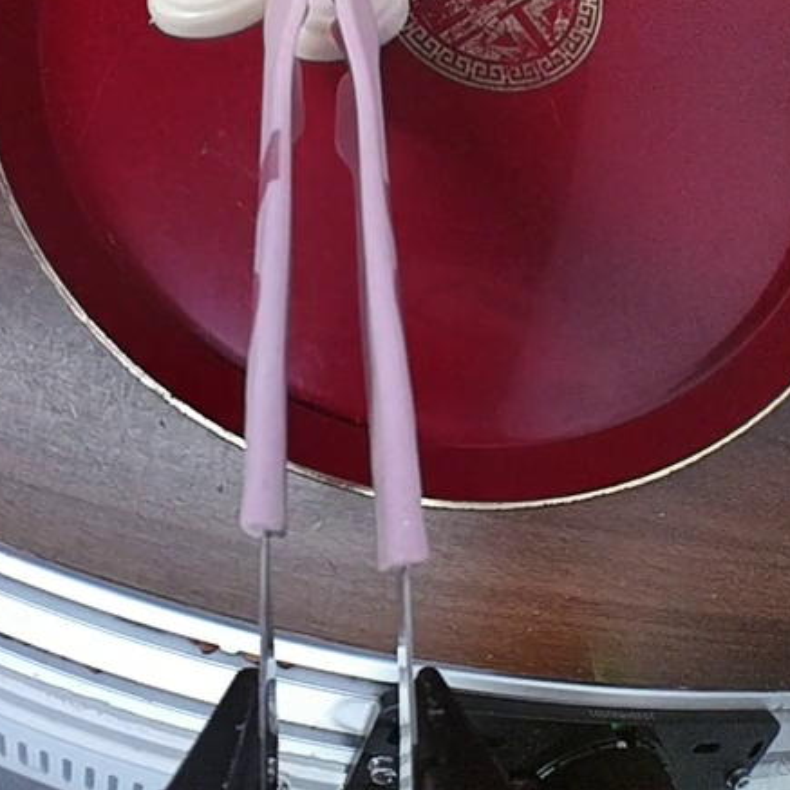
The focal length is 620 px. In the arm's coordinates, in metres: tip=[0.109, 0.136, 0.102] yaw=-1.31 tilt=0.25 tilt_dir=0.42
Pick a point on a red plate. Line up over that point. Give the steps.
Red plate: at (642, 136)
Spot straight below the gripper: (349, 488)
Offset right in the picture ~ 0.091 m
Offset up in the picture ~ 0.110 m
Picture right, in the arm's axes = (cos(yaw), sin(yaw)) = (cos(-1.31), sin(-1.31)) = (0.258, -0.966)
Picture up, in the arm's axes = (-sin(yaw), cos(yaw)) = (0.966, 0.258)
Move = offset right * picture right + offset up * picture up = 0.091 * (0.258, -0.966) + 0.110 * (0.966, 0.258) = (0.130, -0.060) m
Target = tip + move = (0.109, 0.136) + (0.130, -0.060) = (0.239, 0.076) m
Length of the move = sqrt(0.130**2 + (-0.060)**2) = 0.143 m
Lined up before moving (within 0.02 m)? 0.143 >= 0.02, so no
